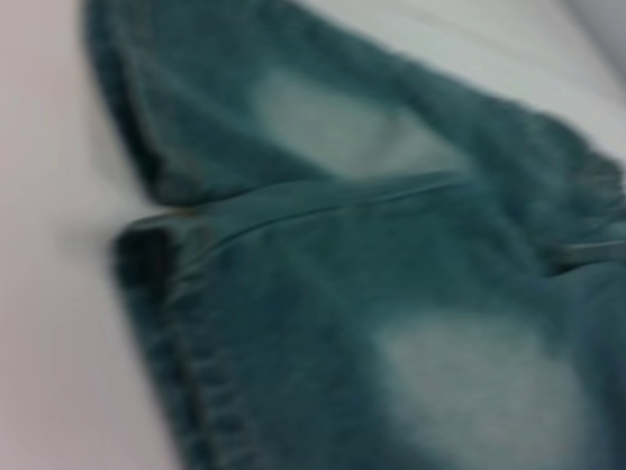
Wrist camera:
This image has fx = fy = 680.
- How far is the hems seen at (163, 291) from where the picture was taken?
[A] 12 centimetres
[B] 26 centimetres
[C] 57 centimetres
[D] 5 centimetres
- B
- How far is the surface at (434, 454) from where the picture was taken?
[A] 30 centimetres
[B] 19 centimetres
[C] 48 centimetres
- A
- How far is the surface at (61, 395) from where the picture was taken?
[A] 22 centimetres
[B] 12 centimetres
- A
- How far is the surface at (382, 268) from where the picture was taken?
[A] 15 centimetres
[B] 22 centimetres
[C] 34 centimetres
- C
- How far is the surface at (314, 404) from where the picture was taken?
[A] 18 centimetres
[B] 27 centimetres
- B
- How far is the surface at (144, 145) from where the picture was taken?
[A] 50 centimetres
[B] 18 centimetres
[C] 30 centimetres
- C
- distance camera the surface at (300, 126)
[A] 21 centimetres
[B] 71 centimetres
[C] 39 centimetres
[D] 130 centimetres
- C
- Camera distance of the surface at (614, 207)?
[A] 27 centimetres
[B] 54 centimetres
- B
